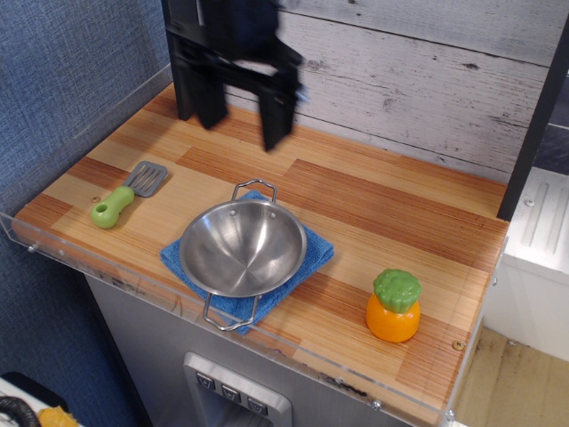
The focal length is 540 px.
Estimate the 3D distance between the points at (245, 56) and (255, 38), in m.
0.016
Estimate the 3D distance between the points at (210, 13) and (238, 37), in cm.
2.2
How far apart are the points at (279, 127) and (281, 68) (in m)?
0.038
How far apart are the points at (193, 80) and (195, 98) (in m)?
0.015
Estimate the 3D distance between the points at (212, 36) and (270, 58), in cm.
4.0
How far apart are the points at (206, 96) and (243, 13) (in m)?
0.076
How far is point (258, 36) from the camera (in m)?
0.342
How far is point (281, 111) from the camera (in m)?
0.344
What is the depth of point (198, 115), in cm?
38.9
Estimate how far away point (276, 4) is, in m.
0.346
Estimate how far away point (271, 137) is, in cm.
35.8
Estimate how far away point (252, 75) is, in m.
0.352
